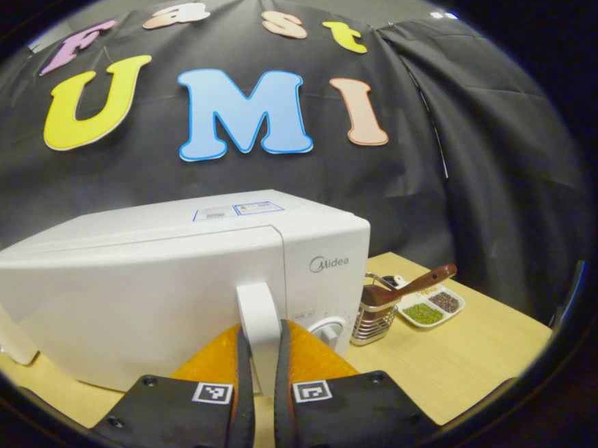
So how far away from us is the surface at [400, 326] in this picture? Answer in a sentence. The depth of the surface at [400, 326] is 361 mm.
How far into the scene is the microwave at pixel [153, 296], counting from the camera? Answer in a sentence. The microwave at pixel [153, 296] is at a depth of 123 mm.
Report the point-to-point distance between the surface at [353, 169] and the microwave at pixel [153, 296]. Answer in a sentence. distance from the surface at [353, 169] to the microwave at pixel [153, 296] is roughly 636 mm
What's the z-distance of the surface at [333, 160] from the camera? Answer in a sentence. Measured from the camera, the surface at [333, 160] is 613 mm away.
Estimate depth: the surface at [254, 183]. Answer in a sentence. The range from the camera to the surface at [254, 183] is 529 mm.
